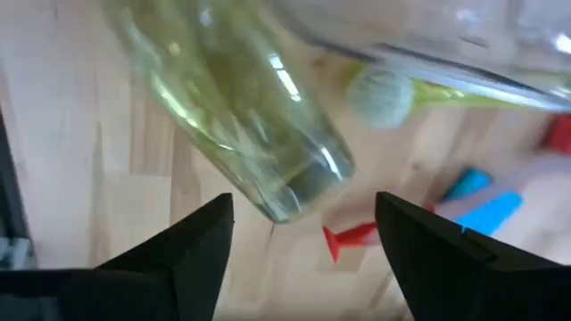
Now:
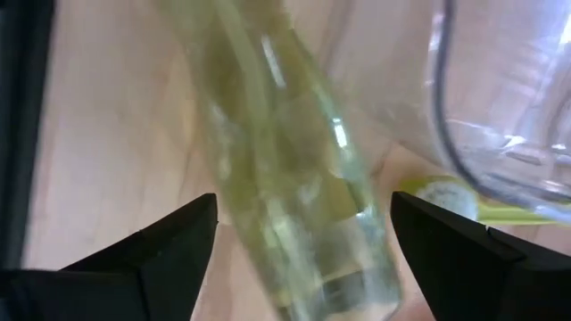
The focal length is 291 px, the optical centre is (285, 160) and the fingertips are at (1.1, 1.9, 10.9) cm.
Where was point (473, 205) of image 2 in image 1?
[409, 93]
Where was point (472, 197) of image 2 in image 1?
[407, 87]
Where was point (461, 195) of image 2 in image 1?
[396, 86]
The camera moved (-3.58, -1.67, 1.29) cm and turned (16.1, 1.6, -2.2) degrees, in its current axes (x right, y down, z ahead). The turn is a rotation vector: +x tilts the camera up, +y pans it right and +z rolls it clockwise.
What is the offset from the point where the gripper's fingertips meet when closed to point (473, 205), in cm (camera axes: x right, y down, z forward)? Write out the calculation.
Match in image 1: (409, 93)
Lens distortion: small
With the camera's turn undone = (409, 93) rotated by (-16.1, -1.6, 2.2) degrees = (398, 181)
Shift in x = 398 - 473 = -75 px
Pixels from centre = 398 - 285 = 113 px
Depth = (focal length * move right - pixels from centre * move ahead) / shift = (291 * (-3.58) - 113 * 1.29) / (-75) = (-1041.78 - 145.77) / (-75) = -1187.55 / (-75) = 15.8 cm
Right of the camera = (x - centre x) * depth / focal length = (473 - 285) * 15.8 / 291 = 10.2 cm
Down from the camera = (y - centre y) * depth / focal length = (205 - 160) * 15.8 / 291 = 2.4 cm
From the fingertips = (right, down, depth) - fingertips = (10.2, 2.4, 15.8) - (1.1, 1.9, 10.9) = (9.1, 0.5, 4.9) cm
Between the fingers? no
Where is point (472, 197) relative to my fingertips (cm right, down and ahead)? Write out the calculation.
Match in image 1: (407, 87)
Lens distortion: small
With the camera's turn undone = (407, 87) rotated by (-16.1, -1.6, 2.2) degrees = (395, 175)
Shift in x = 395 - 472 = -77 px
Pixels from centre = 395 - 285 = 110 px
Depth = (focal length * move right - pixels from centre * move ahead) / shift = (291 * (-3.58) - 110 * 1.29) / (-77) = (-1041.78 - 141.9) / (-77) = -1183.68 / (-77) = 15.4 cm
Right of the camera = (x - centre x) * depth / focal length = (472 - 285) * 15.4 / 291 = 9.9 cm
Down from the camera = (y - centre y) * depth / focal length = (197 - 160) * 15.4 / 291 = 2.0 cm
From the fingertips = (right, down, depth) - fingertips = (9.9, 2.0, 15.4) - (1.1, 1.9, 10.9) = (8.8, 0.1, 4.5) cm
Between the fingers? no
